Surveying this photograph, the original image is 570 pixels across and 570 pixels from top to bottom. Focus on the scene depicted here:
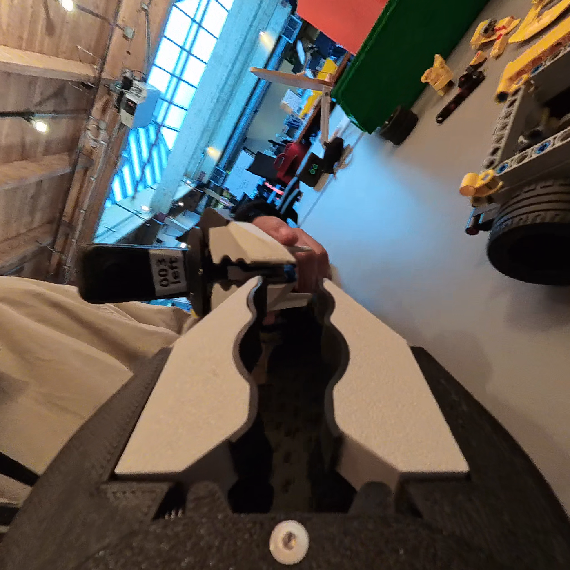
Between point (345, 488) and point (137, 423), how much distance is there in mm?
145

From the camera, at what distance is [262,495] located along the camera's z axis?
0.710ft

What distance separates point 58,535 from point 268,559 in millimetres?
36

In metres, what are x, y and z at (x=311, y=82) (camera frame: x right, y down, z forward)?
(0.080, -0.569, 0.999)

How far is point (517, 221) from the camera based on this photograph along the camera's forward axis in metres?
0.128

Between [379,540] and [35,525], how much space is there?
0.186 feet

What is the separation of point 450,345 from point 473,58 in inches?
15.31

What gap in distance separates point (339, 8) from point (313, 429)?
35.97 inches

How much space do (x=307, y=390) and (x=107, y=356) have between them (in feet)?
0.743

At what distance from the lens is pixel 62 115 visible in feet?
15.146

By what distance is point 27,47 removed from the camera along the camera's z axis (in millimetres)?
3673

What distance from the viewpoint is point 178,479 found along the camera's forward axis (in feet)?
0.197

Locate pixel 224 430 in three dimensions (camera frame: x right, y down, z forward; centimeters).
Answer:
(-1.3, 3.2, 6.9)

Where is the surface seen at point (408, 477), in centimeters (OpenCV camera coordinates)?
(2.4, 3.7, 5.8)

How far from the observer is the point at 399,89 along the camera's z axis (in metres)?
0.511

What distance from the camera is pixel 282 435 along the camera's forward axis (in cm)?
24.6

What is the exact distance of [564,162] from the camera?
0.419ft

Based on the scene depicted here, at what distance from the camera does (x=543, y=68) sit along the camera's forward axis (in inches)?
6.38
